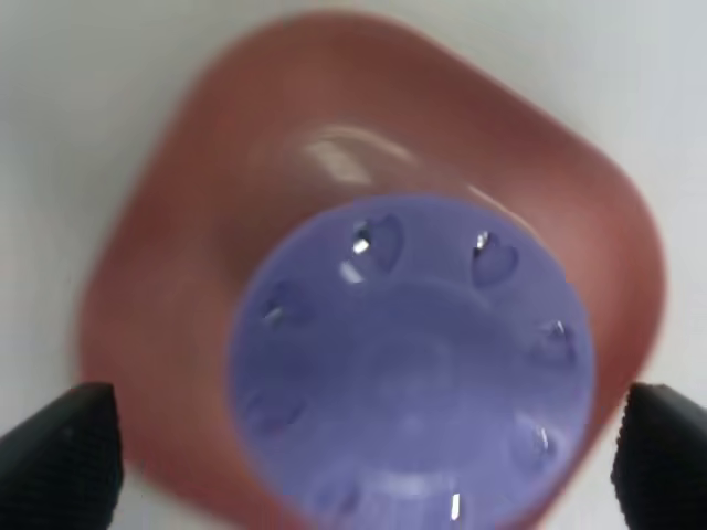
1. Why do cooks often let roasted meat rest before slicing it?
Resting helps the meat hold on to its juices when it is cut.
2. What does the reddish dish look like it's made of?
Smooth, shiny plastic
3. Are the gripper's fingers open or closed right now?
The gripper is open, with its two dark fingers spread apart.
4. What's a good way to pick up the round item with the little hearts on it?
Grip it gently by its rim and lift it straight up.
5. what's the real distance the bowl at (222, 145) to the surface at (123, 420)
About 8.2 cm
